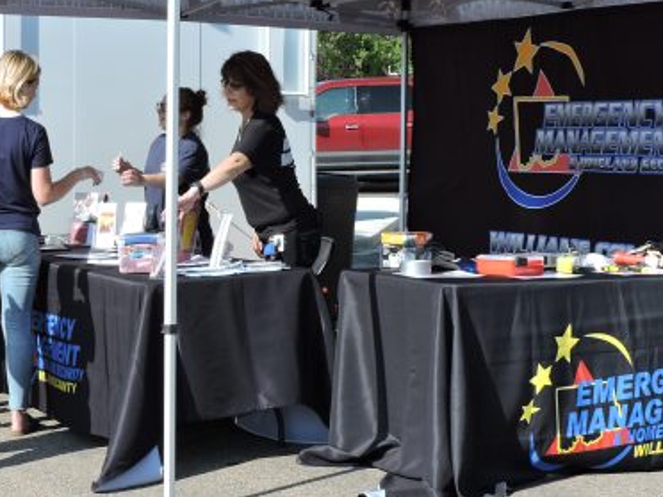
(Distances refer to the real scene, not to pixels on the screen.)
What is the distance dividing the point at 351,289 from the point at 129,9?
10.6 ft

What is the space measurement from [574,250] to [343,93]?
12542 millimetres

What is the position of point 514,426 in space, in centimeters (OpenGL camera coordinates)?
(74, -72, -558)

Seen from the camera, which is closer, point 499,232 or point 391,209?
point 499,232

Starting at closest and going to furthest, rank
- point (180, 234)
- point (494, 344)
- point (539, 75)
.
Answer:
point (494, 344)
point (180, 234)
point (539, 75)

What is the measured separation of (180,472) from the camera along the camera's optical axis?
584 cm

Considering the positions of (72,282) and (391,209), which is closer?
(72,282)

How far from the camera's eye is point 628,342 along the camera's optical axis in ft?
19.2

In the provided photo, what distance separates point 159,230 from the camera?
22.7 feet

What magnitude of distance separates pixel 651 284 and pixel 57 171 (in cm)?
420

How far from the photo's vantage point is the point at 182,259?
6350 mm

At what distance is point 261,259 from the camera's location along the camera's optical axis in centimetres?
658

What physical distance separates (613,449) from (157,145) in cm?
351

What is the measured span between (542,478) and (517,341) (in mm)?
654

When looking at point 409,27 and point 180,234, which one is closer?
point 180,234

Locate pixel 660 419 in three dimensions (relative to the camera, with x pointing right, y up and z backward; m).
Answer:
(1.40, -0.73, -5.96)

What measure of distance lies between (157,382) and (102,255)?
1.15m

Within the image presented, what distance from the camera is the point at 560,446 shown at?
5.74 metres

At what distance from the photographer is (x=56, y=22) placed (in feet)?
28.5

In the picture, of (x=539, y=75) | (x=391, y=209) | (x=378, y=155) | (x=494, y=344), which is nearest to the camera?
(x=494, y=344)

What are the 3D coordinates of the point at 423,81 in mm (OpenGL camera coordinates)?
(616, 1130, -9238)

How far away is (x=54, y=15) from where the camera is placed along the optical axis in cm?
795

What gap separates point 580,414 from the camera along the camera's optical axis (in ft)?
18.9
